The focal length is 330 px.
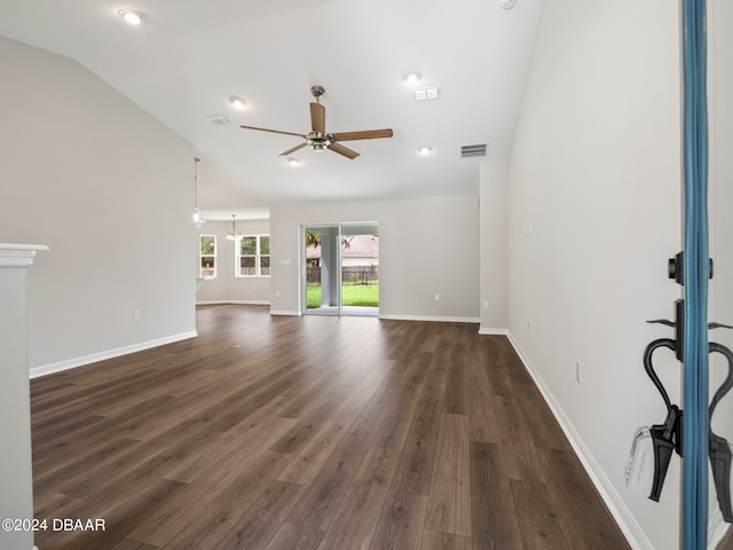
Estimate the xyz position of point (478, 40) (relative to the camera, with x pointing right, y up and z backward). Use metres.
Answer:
(1.08, 2.26, -3.17)

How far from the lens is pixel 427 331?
18.5ft

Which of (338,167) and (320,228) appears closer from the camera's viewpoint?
(338,167)

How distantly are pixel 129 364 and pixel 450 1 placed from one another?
4.86 metres

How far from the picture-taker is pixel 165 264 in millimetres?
4781

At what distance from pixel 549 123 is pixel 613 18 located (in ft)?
3.85

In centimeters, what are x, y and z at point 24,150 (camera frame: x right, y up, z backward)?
(-339, 123, -326)

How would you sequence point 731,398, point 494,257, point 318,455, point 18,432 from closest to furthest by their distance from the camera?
point 731,398 < point 18,432 < point 318,455 < point 494,257

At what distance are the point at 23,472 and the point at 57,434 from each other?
1.40 metres

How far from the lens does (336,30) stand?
3145 mm

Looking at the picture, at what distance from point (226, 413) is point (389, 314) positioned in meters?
4.85

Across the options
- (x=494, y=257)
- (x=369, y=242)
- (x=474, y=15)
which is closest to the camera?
(x=474, y=15)

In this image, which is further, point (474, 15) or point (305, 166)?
point (305, 166)

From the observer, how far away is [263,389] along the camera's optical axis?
2.93 metres

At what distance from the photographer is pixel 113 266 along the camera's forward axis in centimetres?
409

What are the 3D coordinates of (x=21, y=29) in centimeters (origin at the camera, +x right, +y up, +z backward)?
(-324, 231, -309)

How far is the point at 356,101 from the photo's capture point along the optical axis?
4.07 m

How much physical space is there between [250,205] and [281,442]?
22.2ft

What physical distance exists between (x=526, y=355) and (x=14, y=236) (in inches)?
208

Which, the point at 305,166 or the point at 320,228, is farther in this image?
the point at 320,228

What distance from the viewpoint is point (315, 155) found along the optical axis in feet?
17.9

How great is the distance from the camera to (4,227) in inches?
122

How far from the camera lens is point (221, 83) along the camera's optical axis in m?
3.96
